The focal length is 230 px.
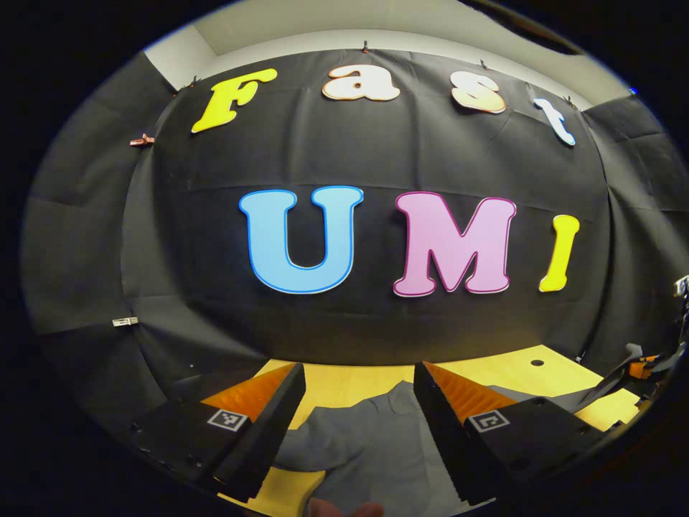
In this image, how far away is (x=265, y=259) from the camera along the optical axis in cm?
60.2

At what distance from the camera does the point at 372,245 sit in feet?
1.91

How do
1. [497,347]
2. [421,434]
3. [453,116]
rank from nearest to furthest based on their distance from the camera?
[421,434] < [453,116] < [497,347]

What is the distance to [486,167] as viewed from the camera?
0.51 m

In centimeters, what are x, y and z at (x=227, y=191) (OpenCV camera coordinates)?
(-34.1, -22.0, 57.8)

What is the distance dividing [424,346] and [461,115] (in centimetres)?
82.3

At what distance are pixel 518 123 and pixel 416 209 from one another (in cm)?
53.6

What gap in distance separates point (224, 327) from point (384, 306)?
0.54m

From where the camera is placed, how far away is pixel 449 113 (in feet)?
1.66

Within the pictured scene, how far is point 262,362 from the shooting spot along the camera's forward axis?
738mm

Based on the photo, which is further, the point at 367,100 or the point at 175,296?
the point at 175,296

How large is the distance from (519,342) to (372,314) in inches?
22.67

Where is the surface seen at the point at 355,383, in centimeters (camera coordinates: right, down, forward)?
(2.7, 42.8, 60.3)

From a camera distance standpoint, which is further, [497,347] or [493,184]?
[497,347]

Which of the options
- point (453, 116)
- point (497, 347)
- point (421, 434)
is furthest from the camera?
point (497, 347)

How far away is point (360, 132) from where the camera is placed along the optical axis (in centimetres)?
54.1

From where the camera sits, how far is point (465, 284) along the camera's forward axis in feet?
1.86

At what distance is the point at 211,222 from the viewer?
597 mm

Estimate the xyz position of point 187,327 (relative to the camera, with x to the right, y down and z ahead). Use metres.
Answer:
(-0.553, 0.263, 0.634)

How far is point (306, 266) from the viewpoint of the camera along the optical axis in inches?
23.64

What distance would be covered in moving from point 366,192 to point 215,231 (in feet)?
1.47

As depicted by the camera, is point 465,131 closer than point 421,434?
No

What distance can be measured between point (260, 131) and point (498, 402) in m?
0.76
